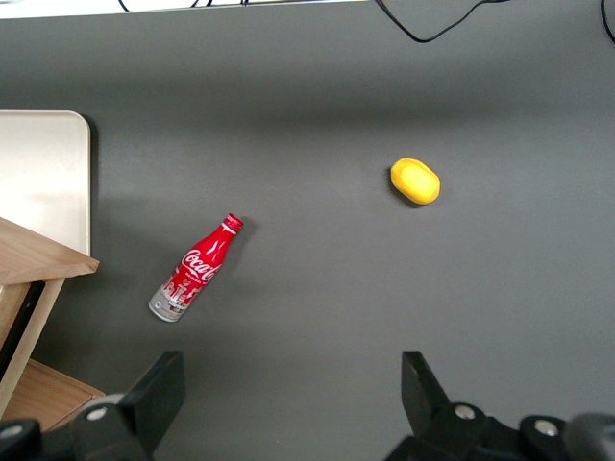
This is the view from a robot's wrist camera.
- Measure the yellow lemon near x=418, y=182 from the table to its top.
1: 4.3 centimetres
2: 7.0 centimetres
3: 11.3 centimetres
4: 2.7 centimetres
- 1
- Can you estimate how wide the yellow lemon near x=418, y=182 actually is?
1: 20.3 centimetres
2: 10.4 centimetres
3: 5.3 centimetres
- 3
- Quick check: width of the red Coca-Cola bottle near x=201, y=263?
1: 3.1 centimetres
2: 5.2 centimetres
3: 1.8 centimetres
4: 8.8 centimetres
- 2
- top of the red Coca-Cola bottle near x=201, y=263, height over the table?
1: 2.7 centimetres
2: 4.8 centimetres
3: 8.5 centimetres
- 2
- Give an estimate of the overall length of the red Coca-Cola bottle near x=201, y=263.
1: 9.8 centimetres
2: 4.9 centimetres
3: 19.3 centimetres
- 3
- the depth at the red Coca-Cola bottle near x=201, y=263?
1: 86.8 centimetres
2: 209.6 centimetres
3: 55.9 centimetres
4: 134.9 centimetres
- 3
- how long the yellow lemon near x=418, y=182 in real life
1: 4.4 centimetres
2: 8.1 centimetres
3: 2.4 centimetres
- 2
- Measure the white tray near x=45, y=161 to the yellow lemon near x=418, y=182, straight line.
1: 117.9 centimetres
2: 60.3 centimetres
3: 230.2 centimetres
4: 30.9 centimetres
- 2
